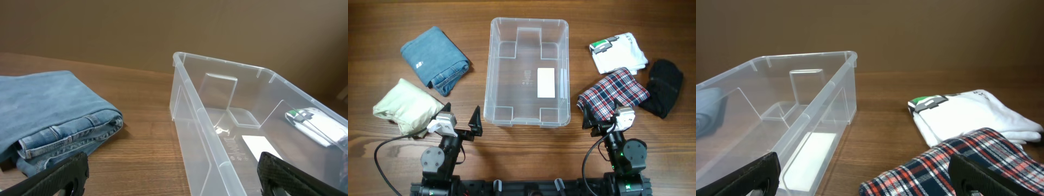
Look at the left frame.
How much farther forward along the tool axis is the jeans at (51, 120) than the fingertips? about 152 millimeters
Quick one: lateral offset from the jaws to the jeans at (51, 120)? left 186 millimeters
